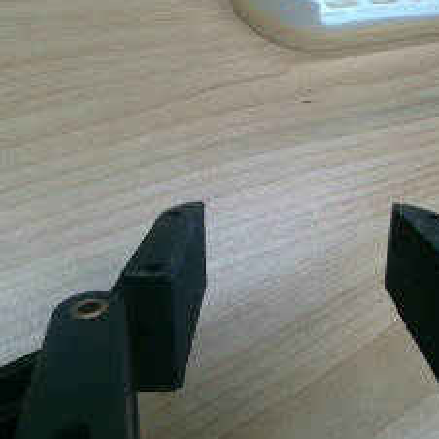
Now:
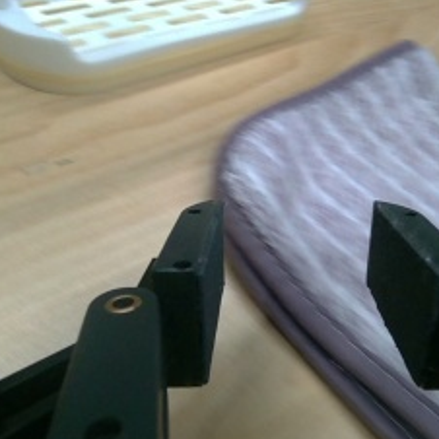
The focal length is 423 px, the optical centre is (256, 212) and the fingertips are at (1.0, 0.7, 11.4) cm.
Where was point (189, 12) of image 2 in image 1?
out of view
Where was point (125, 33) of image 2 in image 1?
[339, 5]
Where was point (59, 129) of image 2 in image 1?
[296, 75]
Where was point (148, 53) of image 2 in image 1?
[365, 23]
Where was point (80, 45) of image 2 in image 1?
[320, 8]
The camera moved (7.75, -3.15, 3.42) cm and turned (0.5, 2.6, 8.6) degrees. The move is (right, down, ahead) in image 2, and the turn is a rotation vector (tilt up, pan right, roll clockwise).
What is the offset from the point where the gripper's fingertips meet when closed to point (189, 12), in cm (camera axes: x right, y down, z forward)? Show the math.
Match in image 1: out of view, so can't triangulate
Depth by eye ≈ 21.2 cm
Right of the camera = (x - centre x) * depth / focal length = (189 - 256) * 21.2 / 423 = -3.4 cm
Down from the camera = (y - centre y) * depth / focal length = (12 - 212) * 21.2 / 423 = -10.0 cm
From the fingertips = (right, down, depth) - fingertips = (-3.4, -10.0, 21.2) - (1.0, 0.7, 11.4) = (-4.4, -10.7, 9.8) cm
Is that point where the fingertips would close? no
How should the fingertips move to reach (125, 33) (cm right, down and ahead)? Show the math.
Match in image 1: (339, 5)
Lens distortion: small
With the camera's turn undone = (339, 5) rotated by (-0.5, -2.6, -8.6) degrees = (288, 2)
Shift in x = 288 - 125 = 163 px
Pixels from centre = 288 - 256 = 32 px
Depth = (focal length * move right - pixels from centre * move ahead) / shift = (423 * 7.75 - 32 * 3.42) / 163 = (3278.25 - 109.44) / 163 = 3168.81 / 163 = 19.4 cm
Right of the camera = (x - centre x) * depth / focal length = (125 - 256) * 19.4 / 423 = -6.0 cm
Down from the camera = (y - centre y) * depth / focal length = (33 - 212) * 19.4 / 423 = -8.2 cm
From the fingertips = (right, down, depth) - fingertips = (-6.0, -8.2, 19.4) - (1.0, 0.7, 11.4) = (-7.0, -8.9, 8.0) cm
Is that point where the fingertips would close? no
